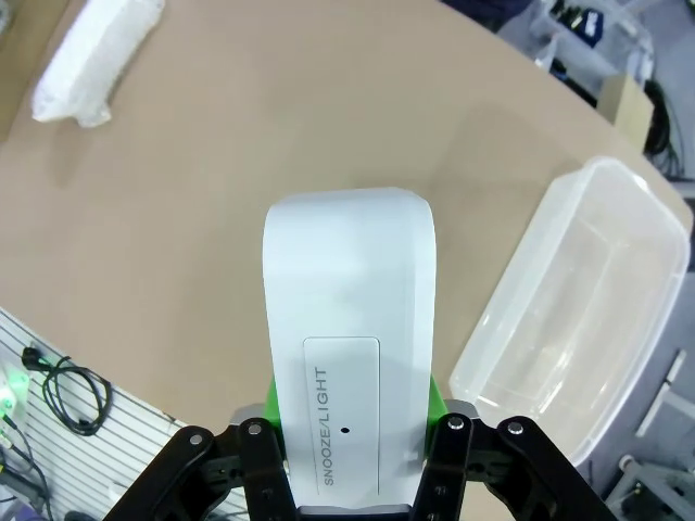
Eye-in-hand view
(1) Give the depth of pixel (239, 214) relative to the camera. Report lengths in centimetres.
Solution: 41 cm
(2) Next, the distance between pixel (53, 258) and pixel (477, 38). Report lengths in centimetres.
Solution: 58 cm
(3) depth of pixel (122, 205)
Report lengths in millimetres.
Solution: 396 mm
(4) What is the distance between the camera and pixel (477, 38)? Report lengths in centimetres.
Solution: 39 cm
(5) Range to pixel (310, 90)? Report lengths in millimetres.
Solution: 392 mm
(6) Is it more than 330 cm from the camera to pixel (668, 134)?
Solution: No
